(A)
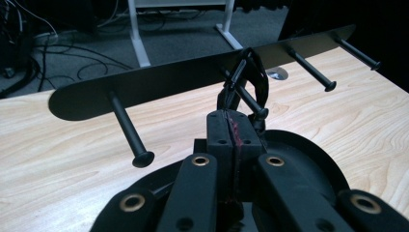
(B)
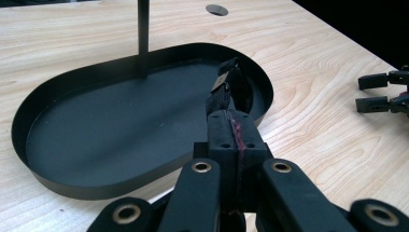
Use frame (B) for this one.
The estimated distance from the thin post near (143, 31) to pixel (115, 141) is 5 inches.
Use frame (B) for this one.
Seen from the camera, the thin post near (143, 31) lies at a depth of 10 inches.
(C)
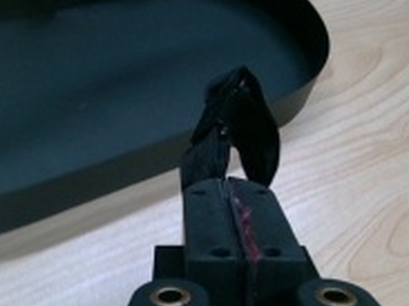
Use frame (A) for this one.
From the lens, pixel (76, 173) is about 10 inches away.
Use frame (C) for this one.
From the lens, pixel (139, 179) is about 9 inches away.
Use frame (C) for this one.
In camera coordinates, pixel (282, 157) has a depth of 11 inches.
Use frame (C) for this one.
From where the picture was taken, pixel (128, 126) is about 10 inches away.
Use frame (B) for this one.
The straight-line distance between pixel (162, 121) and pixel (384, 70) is 18 inches.
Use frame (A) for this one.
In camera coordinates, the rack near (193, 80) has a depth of 5 inches.
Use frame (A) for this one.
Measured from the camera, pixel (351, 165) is 13 inches away.
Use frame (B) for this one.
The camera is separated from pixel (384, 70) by 18 inches.
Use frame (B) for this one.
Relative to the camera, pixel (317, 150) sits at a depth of 12 inches.
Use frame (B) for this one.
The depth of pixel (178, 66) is 14 inches.
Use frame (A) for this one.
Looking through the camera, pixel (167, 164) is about 11 inches away.
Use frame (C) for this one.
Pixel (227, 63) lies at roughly 12 inches from the camera.
